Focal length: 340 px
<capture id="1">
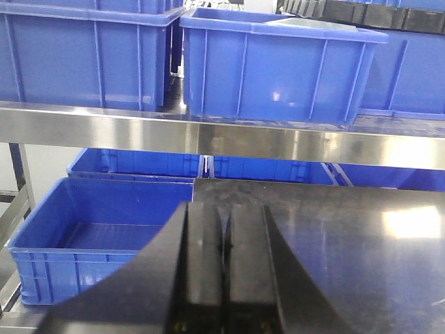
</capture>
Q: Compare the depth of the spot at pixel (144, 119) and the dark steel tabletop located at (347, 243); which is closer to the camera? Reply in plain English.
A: The dark steel tabletop located at (347, 243) is closest.
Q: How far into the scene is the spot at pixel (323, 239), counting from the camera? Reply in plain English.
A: The depth is 47.2 cm.
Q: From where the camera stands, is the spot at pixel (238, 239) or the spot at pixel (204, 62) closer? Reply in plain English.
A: The spot at pixel (238, 239) is the nearer one.
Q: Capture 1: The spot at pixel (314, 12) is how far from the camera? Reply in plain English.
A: About 71.8 cm from the camera.
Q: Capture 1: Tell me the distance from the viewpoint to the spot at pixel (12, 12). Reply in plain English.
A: About 51.9 cm from the camera.
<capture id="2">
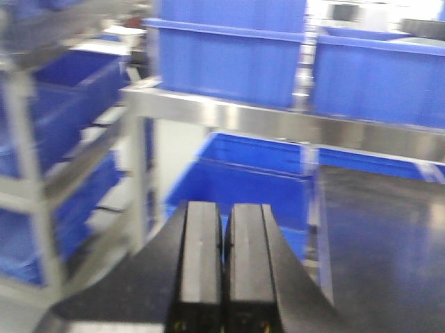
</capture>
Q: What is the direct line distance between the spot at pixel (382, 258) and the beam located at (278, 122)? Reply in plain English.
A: I'd say 31.4 cm.
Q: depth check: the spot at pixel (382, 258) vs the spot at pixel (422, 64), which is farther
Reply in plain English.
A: The more distant is the spot at pixel (422, 64).
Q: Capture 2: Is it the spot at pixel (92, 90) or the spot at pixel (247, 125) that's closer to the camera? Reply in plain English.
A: The spot at pixel (247, 125) is closer to the camera.
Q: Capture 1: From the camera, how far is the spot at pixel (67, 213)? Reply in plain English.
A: It's roughly 106.5 cm from the lens.
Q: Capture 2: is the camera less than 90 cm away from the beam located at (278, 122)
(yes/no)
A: yes
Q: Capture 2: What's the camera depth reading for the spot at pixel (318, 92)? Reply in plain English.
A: 70.6 cm or so.
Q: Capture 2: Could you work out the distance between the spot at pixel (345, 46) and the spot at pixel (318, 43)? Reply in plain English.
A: It comes to 5.1 cm.
